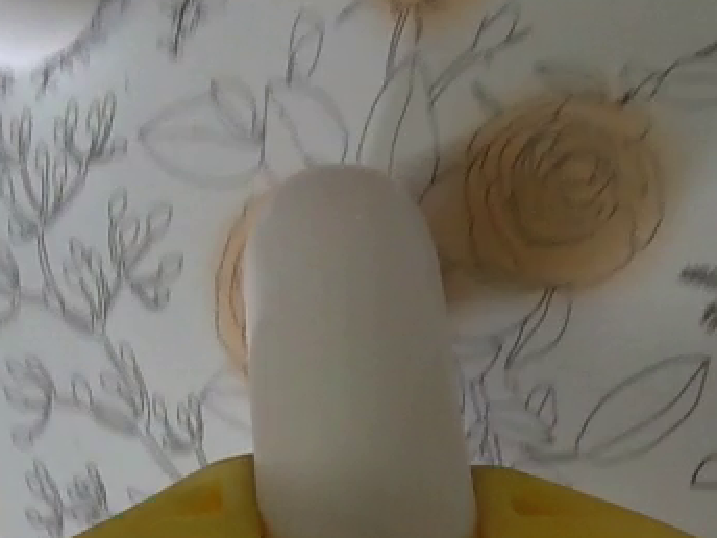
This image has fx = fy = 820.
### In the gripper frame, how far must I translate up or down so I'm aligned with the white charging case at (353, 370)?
up by 2.5 cm

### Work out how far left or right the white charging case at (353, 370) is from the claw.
left by 0.2 cm

